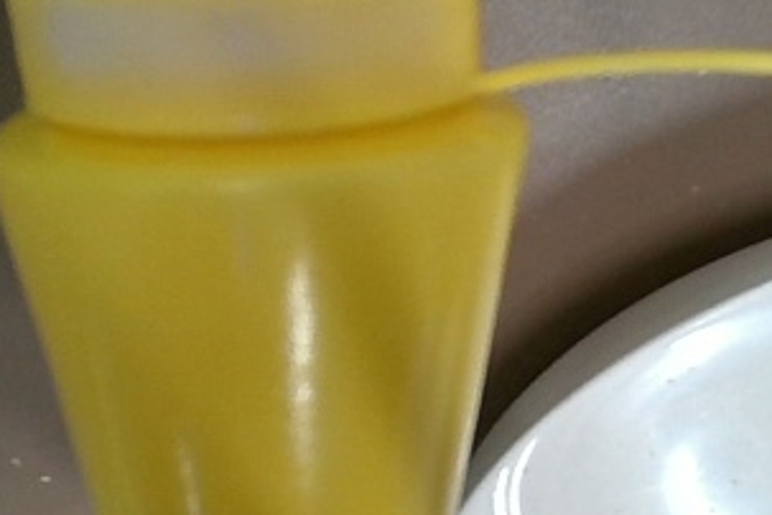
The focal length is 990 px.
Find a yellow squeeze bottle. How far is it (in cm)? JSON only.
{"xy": [256, 172], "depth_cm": 6.5}
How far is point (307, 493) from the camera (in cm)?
7.7
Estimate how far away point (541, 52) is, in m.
0.173
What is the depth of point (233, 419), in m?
0.073
